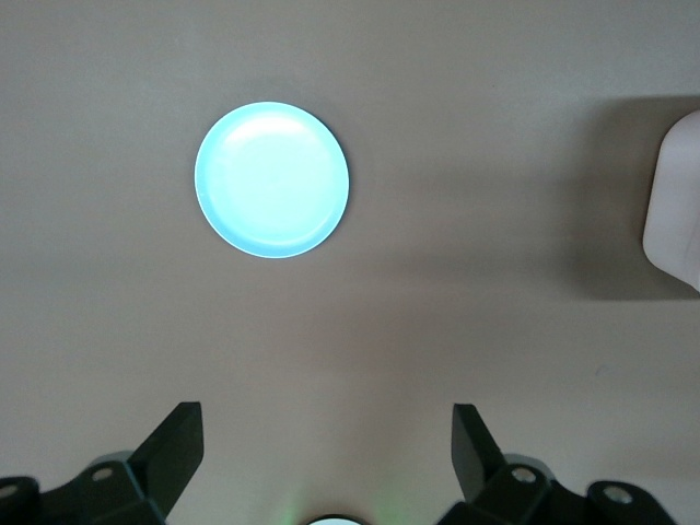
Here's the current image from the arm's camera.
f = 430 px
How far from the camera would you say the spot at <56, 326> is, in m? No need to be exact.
0.58 metres.
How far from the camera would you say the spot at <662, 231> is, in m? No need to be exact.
0.49 metres.
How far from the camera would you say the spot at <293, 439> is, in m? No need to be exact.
0.64 metres.
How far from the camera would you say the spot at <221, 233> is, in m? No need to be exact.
0.53 metres.
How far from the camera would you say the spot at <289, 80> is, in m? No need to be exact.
0.49 metres.
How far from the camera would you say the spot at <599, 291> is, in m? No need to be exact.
0.57 metres.
